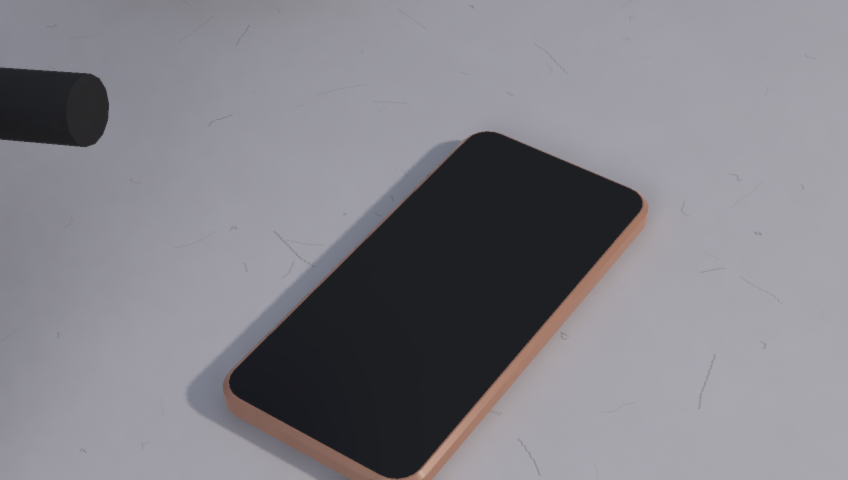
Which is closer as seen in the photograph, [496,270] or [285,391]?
[285,391]

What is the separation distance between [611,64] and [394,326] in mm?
160

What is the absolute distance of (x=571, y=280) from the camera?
1.672 feet

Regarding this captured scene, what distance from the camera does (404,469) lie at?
0.46 metres

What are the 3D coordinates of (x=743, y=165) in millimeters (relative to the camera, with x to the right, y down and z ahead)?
(110, -26, 560)

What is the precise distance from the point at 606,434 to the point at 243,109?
0.19 meters

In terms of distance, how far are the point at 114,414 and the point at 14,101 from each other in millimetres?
98

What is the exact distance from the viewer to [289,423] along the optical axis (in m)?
0.47

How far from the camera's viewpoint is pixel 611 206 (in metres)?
0.53

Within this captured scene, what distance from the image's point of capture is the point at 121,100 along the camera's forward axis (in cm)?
59.1

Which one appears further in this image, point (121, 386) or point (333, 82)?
point (333, 82)

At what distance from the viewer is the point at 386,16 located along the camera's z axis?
0.62m

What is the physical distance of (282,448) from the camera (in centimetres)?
47.4

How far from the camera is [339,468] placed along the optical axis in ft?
1.52

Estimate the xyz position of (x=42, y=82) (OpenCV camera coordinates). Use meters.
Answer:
(-0.113, -0.047, 0.481)

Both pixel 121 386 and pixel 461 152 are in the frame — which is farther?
pixel 461 152
